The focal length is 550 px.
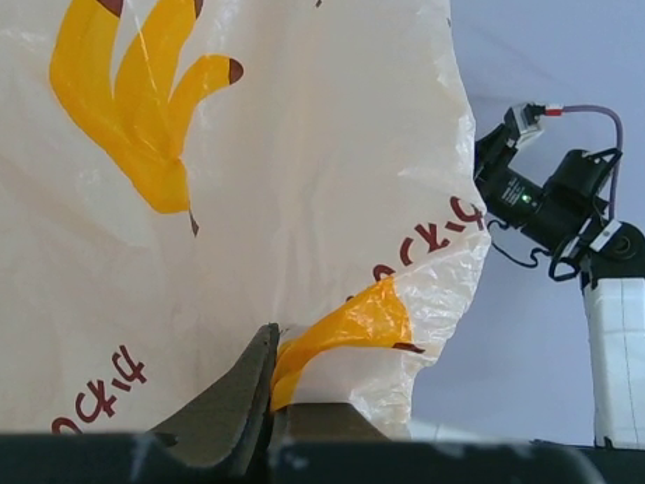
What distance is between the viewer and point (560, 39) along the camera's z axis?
73.4cm

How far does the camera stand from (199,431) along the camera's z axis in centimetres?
7.6

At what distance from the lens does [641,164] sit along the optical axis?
0.724 meters

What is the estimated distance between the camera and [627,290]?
572mm

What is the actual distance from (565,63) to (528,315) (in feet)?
1.110

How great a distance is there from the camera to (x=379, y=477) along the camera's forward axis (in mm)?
31

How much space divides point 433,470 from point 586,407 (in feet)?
2.796

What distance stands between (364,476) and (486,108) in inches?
31.16

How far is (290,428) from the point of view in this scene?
8.1 centimetres

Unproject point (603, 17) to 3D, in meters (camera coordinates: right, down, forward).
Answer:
(0.355, -0.283, 0.716)

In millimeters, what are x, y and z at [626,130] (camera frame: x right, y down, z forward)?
(392, -143, 726)

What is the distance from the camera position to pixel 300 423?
82 millimetres

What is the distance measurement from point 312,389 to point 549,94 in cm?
74.4

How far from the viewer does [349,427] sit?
0.081m

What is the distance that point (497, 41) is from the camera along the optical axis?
2.475 feet

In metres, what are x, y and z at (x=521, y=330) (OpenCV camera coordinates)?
(0.279, 0.125, 0.775)

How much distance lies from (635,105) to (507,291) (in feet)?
0.942
